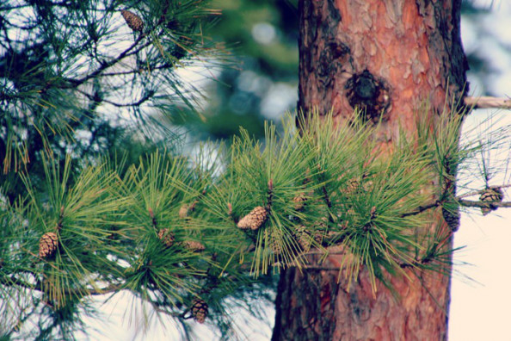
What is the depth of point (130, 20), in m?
8.809
